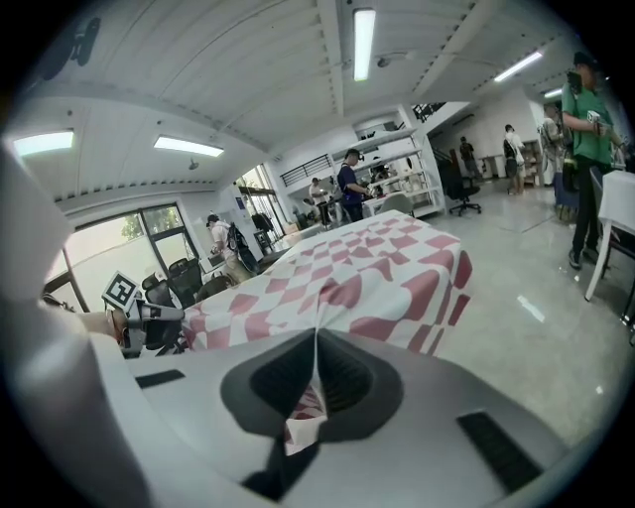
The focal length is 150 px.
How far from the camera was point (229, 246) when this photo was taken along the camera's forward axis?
206.6cm

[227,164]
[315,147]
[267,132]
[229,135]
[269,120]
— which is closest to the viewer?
[229,135]

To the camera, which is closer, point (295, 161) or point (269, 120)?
point (269, 120)

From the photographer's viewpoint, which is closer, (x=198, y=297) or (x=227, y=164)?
(x=198, y=297)

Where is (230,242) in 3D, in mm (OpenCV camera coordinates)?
(-1366, -200, 2067)

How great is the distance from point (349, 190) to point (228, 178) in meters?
3.430

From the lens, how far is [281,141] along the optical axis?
298.8 cm

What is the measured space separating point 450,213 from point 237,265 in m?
4.096

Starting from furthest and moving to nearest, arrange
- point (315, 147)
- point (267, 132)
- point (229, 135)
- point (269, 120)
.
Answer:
point (315, 147)
point (267, 132)
point (269, 120)
point (229, 135)

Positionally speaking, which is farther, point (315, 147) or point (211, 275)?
point (315, 147)

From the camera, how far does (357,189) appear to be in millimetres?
2032

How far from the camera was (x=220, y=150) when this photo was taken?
189.2 centimetres

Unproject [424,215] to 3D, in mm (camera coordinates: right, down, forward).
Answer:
(2372, -918, 2973)

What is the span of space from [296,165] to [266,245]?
14.203 ft

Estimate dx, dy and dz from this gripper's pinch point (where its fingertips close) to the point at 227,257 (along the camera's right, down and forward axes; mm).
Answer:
(-1412, -27, 1963)

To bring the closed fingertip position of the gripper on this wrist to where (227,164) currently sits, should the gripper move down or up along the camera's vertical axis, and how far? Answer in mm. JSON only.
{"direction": "up", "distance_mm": 2301}

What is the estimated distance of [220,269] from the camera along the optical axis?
93.67 inches

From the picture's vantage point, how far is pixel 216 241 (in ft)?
6.624

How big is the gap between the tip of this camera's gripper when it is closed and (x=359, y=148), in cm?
347.3

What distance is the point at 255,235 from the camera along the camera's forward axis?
4784 millimetres

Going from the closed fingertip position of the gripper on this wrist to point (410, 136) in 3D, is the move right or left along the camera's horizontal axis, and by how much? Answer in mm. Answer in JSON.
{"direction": "right", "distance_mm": 2024}

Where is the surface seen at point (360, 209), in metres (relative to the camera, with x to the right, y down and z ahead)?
(0.627, -0.721, 2.245)

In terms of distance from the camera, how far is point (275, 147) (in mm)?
3055

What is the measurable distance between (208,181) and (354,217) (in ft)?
12.996

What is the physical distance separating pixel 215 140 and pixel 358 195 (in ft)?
8.923

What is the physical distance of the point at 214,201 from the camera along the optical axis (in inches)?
140.00

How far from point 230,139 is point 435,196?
14.107 ft
